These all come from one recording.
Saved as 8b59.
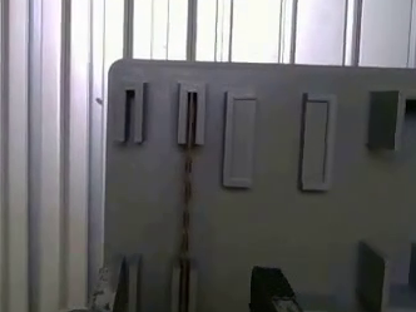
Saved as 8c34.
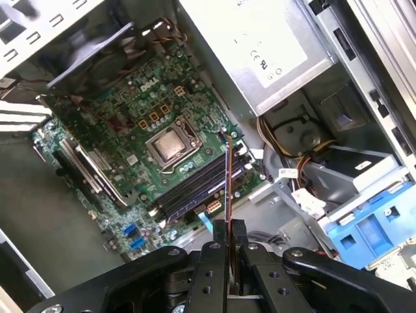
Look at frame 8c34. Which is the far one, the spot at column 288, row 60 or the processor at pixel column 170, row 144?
the processor at pixel column 170, row 144
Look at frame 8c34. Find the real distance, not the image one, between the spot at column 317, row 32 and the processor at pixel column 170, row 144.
roughly 22.3 cm
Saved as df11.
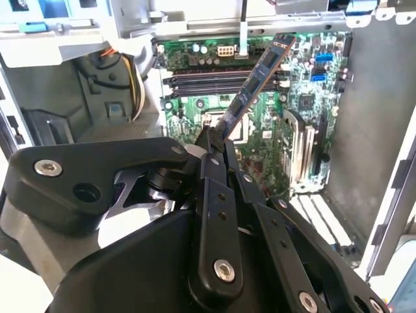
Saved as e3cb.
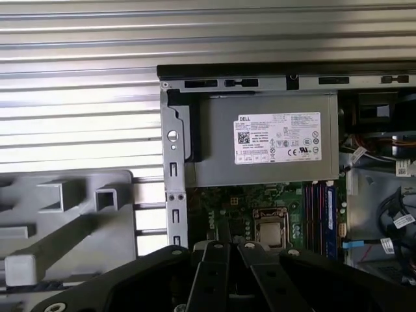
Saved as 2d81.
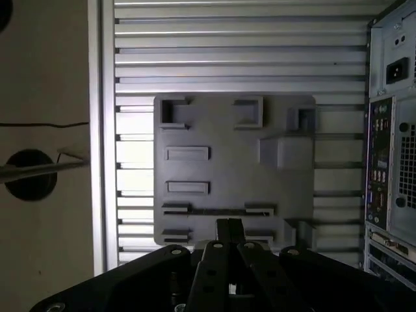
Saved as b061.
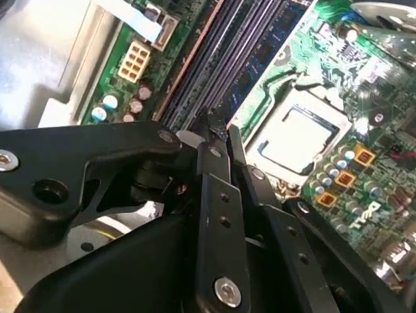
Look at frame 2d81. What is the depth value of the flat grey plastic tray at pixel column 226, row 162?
roughly 34.5 cm
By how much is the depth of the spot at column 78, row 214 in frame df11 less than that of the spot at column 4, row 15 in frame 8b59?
23.8 cm
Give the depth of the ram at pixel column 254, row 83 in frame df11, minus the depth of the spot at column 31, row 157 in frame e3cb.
-21.6 cm
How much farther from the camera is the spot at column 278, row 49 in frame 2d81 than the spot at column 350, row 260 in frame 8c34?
12.3 cm
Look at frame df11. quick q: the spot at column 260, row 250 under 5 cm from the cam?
no
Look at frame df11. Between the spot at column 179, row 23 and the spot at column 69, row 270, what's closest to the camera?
the spot at column 69, row 270
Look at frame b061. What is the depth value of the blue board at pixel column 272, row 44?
roughly 16.2 cm
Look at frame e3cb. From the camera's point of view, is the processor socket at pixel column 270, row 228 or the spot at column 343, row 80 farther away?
the processor socket at pixel column 270, row 228
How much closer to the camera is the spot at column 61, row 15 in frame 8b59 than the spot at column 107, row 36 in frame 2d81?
4.7 cm
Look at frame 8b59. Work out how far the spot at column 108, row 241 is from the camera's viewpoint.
roughly 31.1 cm
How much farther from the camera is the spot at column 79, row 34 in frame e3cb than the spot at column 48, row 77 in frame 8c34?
13.9 cm
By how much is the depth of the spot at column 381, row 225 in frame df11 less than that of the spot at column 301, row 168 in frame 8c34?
7.1 cm
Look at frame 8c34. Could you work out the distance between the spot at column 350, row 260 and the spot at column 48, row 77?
roughly 30.5 cm
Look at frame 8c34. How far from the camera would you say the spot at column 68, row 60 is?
roughly 21.4 cm
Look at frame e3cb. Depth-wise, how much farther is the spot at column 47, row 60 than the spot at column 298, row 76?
roughly 14.7 cm
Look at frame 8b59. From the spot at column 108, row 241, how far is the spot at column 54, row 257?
roughly 4.0 cm
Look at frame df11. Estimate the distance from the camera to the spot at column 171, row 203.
roughly 11.6 cm
